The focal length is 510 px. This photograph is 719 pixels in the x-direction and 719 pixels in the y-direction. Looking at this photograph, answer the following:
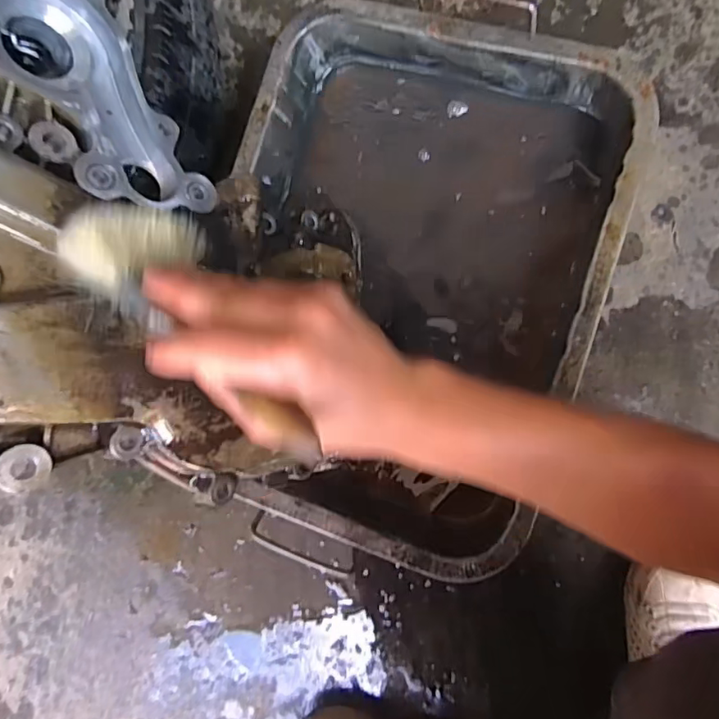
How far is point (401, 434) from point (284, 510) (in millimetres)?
266

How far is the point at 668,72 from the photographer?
1.630 feet

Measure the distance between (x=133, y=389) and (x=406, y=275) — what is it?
317 millimetres

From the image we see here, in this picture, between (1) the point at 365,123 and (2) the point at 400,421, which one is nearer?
(2) the point at 400,421

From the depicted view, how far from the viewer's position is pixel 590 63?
429mm

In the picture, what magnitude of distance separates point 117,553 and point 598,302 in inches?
24.65

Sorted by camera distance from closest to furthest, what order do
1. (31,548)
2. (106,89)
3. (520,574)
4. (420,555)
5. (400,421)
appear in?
(400,421)
(106,89)
(420,555)
(520,574)
(31,548)

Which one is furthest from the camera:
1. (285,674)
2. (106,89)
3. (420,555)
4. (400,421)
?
(285,674)

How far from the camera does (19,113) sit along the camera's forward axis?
0.989 ft

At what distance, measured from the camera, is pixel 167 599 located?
657 mm

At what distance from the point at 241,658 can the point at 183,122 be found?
1.959 feet

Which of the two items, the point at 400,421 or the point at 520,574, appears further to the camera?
the point at 520,574

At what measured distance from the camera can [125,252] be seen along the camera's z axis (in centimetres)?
29.7

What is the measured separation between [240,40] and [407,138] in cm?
26.1

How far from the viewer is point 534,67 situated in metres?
0.453

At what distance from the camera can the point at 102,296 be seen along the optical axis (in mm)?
299

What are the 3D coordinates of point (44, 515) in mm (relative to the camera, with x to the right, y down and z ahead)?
(-389, 191, 703)

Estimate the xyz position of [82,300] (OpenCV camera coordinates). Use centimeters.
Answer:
(-14.8, -3.4, 29.5)

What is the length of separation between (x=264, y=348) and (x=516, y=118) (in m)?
0.418

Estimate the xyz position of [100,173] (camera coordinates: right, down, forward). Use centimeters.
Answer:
(-15.4, -11.3, 32.0)

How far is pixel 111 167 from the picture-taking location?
0.322 meters

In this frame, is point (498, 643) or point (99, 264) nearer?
point (99, 264)

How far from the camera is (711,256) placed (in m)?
0.487
